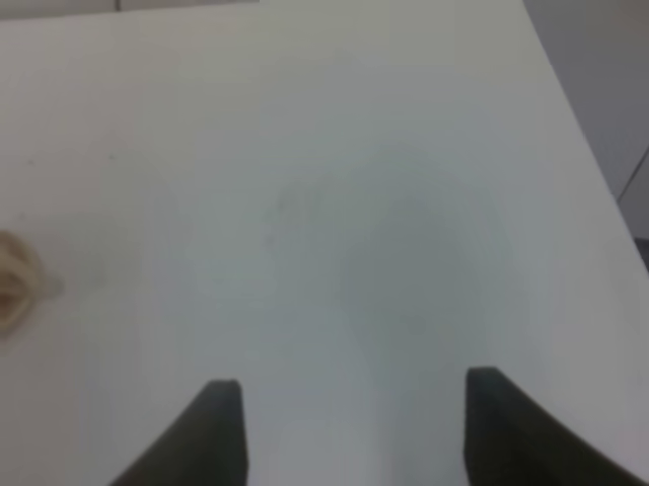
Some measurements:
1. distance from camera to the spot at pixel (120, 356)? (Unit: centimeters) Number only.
43.8
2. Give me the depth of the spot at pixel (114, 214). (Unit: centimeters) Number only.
51.1
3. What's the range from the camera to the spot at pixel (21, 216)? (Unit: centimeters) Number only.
50.9
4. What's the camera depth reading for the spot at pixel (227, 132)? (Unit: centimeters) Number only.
56.2
